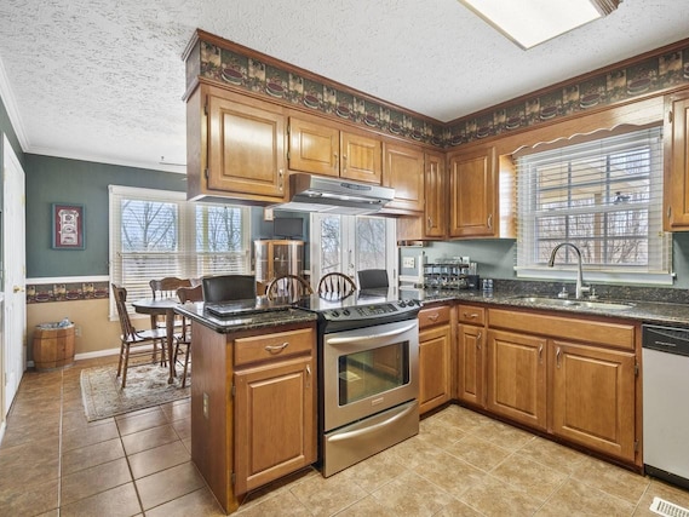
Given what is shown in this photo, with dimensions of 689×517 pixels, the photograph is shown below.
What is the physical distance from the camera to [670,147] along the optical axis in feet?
7.25

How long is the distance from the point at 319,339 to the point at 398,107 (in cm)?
218

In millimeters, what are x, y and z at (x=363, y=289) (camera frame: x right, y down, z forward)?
(181, 285, 3353)

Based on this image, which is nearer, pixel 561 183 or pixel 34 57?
pixel 34 57

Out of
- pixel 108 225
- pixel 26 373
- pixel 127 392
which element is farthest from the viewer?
pixel 108 225

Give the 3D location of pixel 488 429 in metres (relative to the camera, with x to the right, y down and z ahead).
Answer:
(1.04, 1.23, 2.63)

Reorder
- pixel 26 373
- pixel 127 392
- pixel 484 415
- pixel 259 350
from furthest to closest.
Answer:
pixel 26 373 → pixel 127 392 → pixel 484 415 → pixel 259 350

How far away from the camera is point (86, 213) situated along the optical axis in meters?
4.71

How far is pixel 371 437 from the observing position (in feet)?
7.52

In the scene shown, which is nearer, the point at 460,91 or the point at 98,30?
the point at 98,30

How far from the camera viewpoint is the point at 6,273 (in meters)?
3.21

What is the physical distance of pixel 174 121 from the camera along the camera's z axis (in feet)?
11.6

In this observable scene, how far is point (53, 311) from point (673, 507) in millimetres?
5799

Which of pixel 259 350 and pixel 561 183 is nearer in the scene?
pixel 259 350

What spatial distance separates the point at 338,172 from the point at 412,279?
5.41 ft

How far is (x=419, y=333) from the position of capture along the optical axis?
8.89 feet

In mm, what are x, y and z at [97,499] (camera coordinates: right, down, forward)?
(-1280, 1252, 1981)

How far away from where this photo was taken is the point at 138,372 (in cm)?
405

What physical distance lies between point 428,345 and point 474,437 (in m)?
0.68

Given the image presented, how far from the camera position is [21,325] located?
4.02 meters

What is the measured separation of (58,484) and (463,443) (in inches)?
94.0

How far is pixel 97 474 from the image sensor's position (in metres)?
2.21

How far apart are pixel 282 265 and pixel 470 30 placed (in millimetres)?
4195
